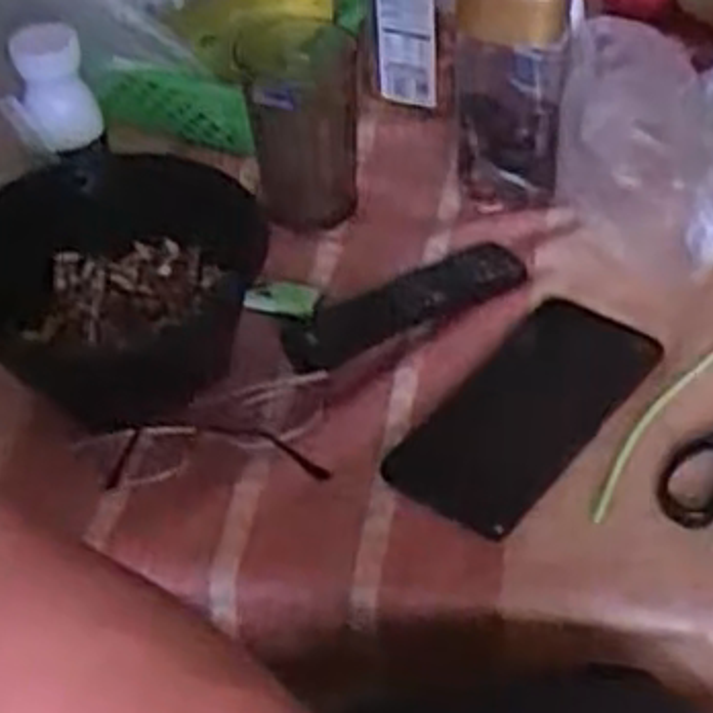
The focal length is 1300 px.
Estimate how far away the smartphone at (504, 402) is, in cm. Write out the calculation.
Edges: (606, 316), (436, 512)
Actual size across the line of sight ~ 13.6 cm
Size in the image = sqrt((606 - 436)**2 + (512 - 316)**2) = 259 px
Distance from the camera = focal length * actual size / size in the image = 1300 * 13.6 / 259 = 68.3 cm
